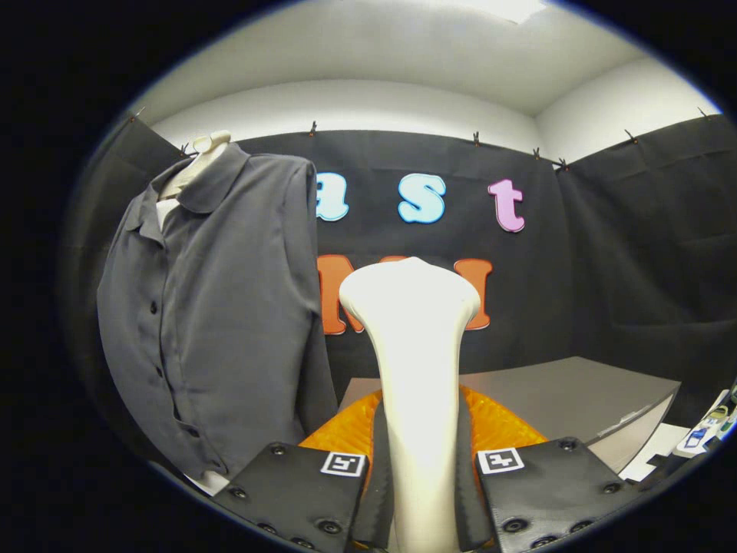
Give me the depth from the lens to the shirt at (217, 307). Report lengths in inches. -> 10.1 in
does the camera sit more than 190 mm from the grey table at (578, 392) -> Yep
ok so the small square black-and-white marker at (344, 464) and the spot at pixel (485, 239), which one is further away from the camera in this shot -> The spot at pixel (485, 239)
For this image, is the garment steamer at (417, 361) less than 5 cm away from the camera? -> Nope
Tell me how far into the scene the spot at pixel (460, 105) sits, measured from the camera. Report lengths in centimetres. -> 178.5 cm
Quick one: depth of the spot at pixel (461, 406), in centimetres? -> 10.2 cm
